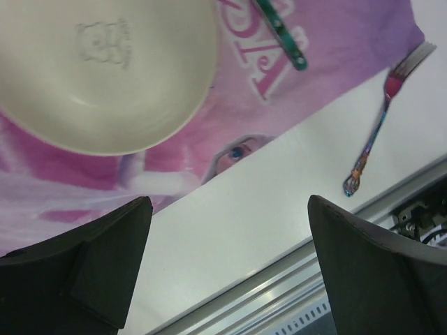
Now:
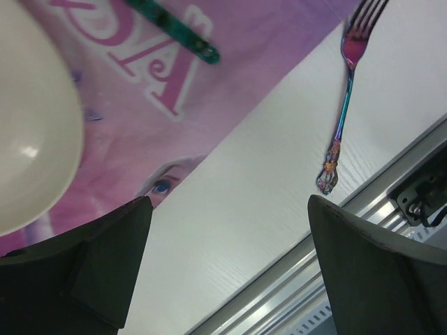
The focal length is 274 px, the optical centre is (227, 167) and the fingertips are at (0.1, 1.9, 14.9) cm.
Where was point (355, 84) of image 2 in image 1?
[388, 114]
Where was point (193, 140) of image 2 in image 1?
[270, 122]
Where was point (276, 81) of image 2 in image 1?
[338, 95]
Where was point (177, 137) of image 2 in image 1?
[260, 116]
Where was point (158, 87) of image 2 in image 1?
[259, 76]
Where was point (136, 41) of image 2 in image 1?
[256, 39]
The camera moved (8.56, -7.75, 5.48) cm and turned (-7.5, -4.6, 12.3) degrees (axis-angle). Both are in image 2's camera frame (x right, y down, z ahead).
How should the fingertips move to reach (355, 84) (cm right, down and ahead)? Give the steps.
Match in image 1: (388, 114)
Lens distortion: small
Without the rotation = (388, 114) rotated by (7.5, 4.6, -12.3) degrees = (406, 32)
Parallax in y = 32 - 84 = -52 px
Pixels from centre = 32 - 167 = -135 px
Depth = (focal length · move down - pixels from centre · move ahead) / parallax = (274 · (-7.75) - (-135) · 5.48) / (-52) = (-2123.5 - (-739.8)) / (-52) = -1383.7 / (-52) = 26.6 cm
Right of the camera ≈ 12.6 cm
Down from the camera ≈ -8.2 cm
Offset = (right, down, depth) - fingertips = (12.6, -8.2, 26.6) - (0.1, 1.9, 14.9) = (12.5, -10.1, 11.7) cm
Would closing now pinch that exact spot? no
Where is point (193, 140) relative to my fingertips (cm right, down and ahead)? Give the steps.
Match in image 1: (270, 122)
Lens distortion: small
Without the rotation = (270, 122) rotated by (7.5, 4.6, -12.3) degrees = (279, 72)
Parallax in x = 279 - 193 = 86 px
Pixels from centre = 279 - 227 = 52 px
Depth = (focal length · move right - pixels from centre · move ahead) / parallax = (274 · 8.56 - 52 · 5.48) / 86 = (2345.44 - 284.96) / 86 = 2060.48 / 86 = 24.0 cm
Right of the camera = (x - centre x) · depth / focal length = (193 - 227) · 24.0 / 274 = -3.0 cm
Down from the camera = (y - centre y) · depth / focal length = (140 - 167) · 24.0 / 274 = -2.4 cm
Offset = (right, down, depth) - fingertips = (-3.0, -2.4, 24.0) - (0.1, 1.9, 14.9) = (-3.1, -4.3, 9.1) cm
Would closing now pinch that exact spot? no
